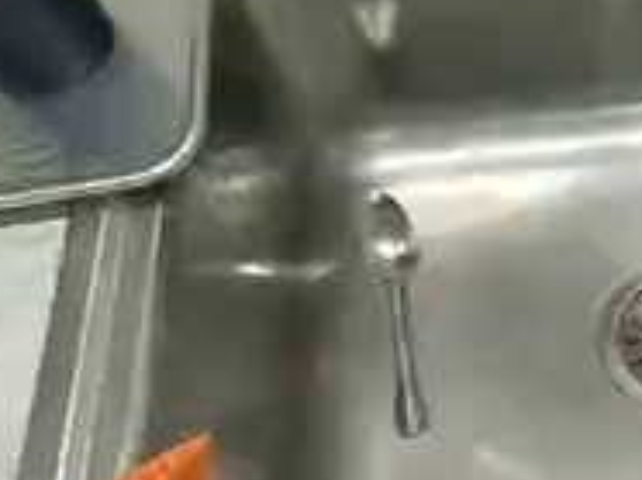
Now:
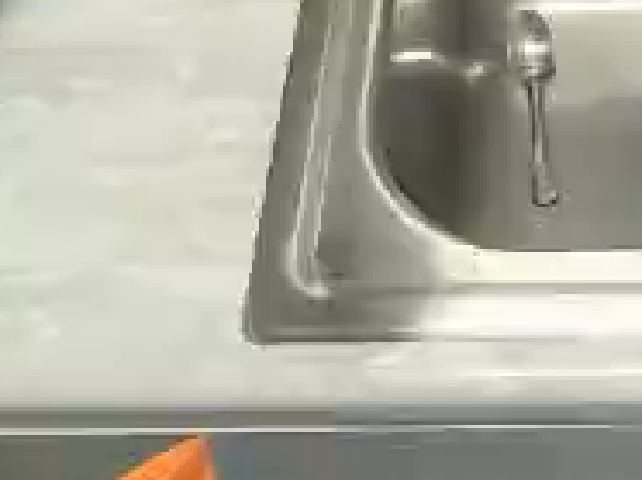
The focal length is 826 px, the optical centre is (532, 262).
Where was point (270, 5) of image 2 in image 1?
[10, 335]
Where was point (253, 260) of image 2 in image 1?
out of view
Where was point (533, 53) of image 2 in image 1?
[388, 249]
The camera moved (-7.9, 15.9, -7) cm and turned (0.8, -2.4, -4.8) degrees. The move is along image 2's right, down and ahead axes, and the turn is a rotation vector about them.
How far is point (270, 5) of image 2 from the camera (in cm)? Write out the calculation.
Same point in image 1: (10, 335)
Lens distortion: small
With the camera's turn undone = (10, 335) rotated by (-0.8, 2.4, 4.8) degrees = (52, 303)
Disparity in y = 303 - 5 = 298 px
Pixels from centre = 303 - 262 = 41 px
Depth = (focal length × move down - pixels from centre × move ahead) / disparity = (826 × 15.9 - 41 × (-7)) / 298 = (13133.4 - (-287)) / 298 = 13420.4 / 298 = 45.0 cm
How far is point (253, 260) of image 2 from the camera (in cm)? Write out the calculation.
Same point in image 1: out of view, so can't triangulate
Depth by eye ≈ 37.8 cm
